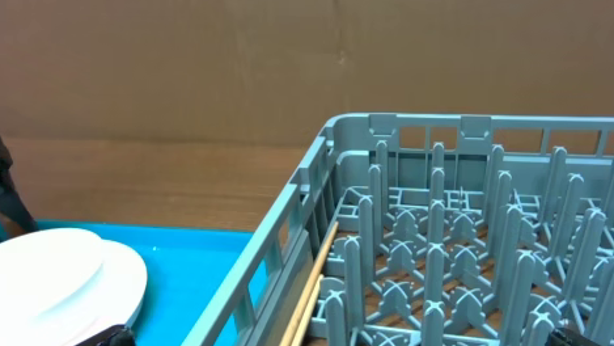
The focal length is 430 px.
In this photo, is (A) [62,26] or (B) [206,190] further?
(A) [62,26]

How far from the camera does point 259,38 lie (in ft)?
1.971

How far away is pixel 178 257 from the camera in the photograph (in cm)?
42.5

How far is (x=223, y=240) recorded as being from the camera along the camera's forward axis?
0.432 m

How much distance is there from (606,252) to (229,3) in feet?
1.738

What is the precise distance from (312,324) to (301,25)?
40.6cm

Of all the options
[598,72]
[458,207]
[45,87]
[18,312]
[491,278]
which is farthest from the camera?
[45,87]

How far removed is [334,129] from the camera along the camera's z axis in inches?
17.21

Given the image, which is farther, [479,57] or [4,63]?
[4,63]

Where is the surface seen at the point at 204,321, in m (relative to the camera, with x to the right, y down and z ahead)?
(-0.049, 0.072, 0.205)

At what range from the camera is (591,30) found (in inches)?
18.82

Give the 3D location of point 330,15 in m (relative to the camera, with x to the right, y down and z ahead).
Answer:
(0.032, -0.204, 0.559)

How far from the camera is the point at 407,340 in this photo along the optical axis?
0.282 m

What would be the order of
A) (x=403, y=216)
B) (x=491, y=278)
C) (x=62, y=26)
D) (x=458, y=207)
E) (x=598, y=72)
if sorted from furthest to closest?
(x=62, y=26)
(x=598, y=72)
(x=458, y=207)
(x=403, y=216)
(x=491, y=278)

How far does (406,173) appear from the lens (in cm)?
46.2

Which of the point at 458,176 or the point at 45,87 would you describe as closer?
the point at 458,176

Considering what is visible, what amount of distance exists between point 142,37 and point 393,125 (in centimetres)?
42.0

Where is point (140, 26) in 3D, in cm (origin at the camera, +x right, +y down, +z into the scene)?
(-24.1, -21.2, 64.7)

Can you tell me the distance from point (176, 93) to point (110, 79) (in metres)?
0.115

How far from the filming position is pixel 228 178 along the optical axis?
0.580m

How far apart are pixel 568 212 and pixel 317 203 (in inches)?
8.30

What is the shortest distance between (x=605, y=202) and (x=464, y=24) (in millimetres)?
269

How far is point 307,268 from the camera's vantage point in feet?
1.128
